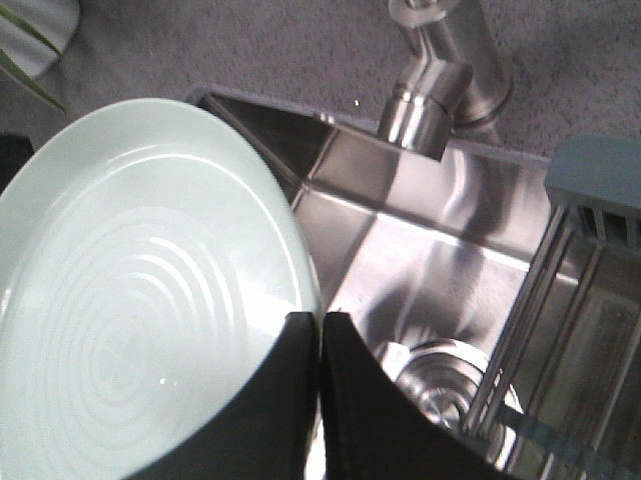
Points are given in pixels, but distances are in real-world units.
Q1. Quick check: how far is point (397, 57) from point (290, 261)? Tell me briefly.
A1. roughly 292 millimetres

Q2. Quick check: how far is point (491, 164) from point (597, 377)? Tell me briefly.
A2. roughly 143 millimetres

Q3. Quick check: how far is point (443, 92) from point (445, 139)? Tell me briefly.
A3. roughly 27 millimetres

